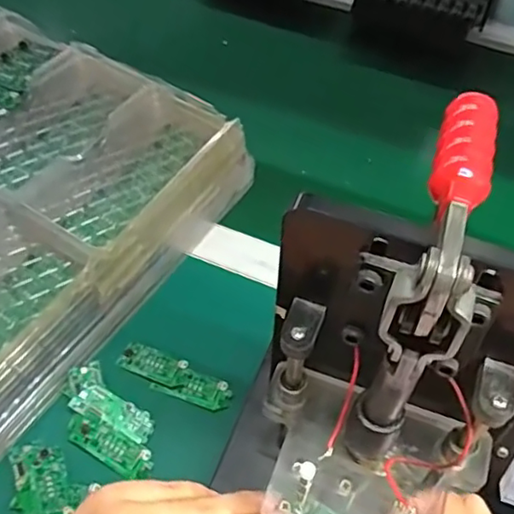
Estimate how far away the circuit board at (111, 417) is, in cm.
42.1
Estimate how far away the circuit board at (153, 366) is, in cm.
44.9
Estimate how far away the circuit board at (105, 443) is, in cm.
40.8
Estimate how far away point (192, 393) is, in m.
0.43
